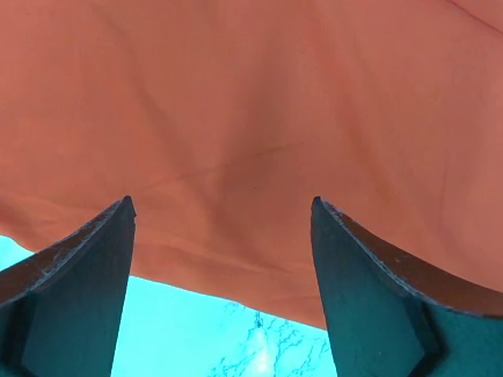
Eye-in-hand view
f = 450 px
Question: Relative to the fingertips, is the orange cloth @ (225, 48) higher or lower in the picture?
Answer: higher

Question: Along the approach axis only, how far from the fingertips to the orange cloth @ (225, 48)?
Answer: 11.5 cm

